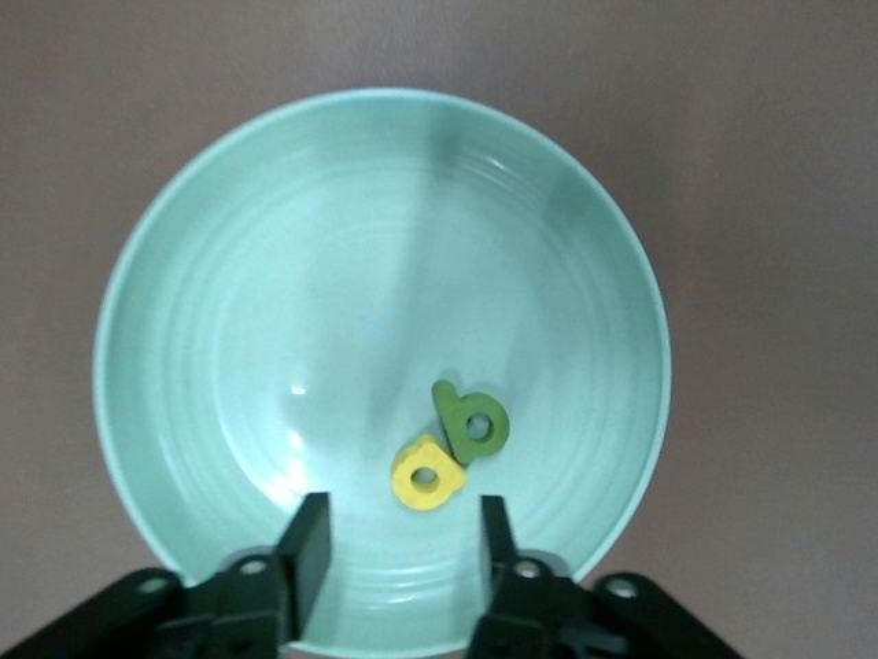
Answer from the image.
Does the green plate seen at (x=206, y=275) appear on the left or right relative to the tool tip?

Left

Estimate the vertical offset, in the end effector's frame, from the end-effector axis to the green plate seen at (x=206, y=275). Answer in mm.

Up: 76 mm

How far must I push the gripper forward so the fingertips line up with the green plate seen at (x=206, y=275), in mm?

35 mm

